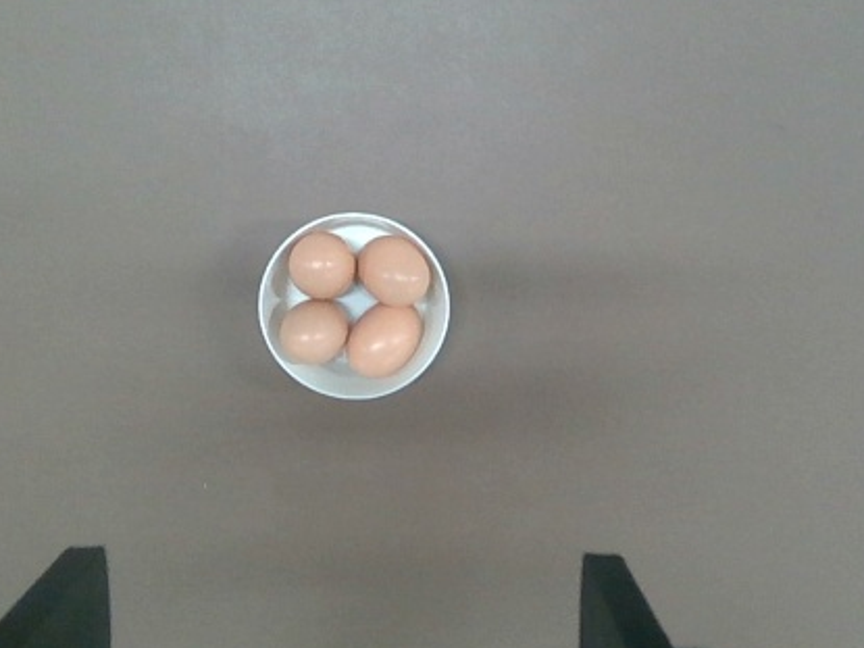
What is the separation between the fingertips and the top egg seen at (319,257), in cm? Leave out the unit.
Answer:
34.2
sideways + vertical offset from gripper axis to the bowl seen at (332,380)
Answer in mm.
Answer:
left by 33, down by 46
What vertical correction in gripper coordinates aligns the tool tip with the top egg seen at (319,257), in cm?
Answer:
up by 3.5
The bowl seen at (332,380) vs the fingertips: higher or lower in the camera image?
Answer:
higher
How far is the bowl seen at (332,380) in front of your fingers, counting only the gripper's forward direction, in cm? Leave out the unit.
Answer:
35.3
